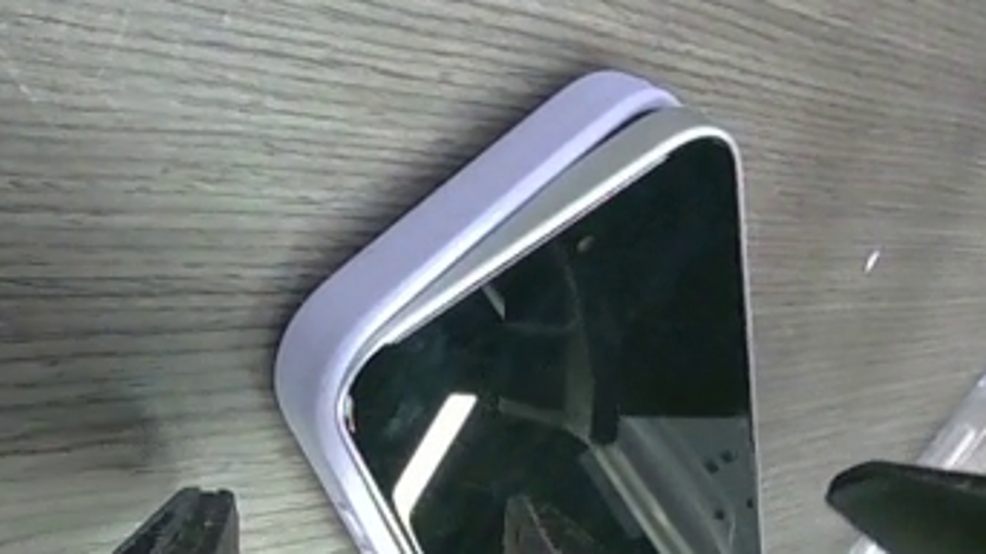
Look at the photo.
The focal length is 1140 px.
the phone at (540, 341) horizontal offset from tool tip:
right: 0.025 m
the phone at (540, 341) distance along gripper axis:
0.029 m
